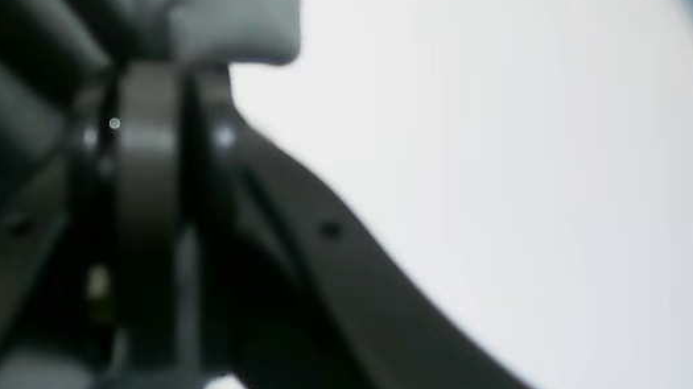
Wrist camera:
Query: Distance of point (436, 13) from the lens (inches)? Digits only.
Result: 14.7
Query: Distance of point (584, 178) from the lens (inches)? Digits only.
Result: 18.2
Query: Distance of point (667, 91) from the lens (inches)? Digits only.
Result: 23.1
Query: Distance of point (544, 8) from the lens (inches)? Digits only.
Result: 18.2
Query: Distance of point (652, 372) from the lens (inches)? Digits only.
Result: 19.1
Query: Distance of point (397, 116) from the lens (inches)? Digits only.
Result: 13.2
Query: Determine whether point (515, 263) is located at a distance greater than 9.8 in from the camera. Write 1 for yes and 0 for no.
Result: 1
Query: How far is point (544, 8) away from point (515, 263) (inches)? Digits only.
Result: 6.5
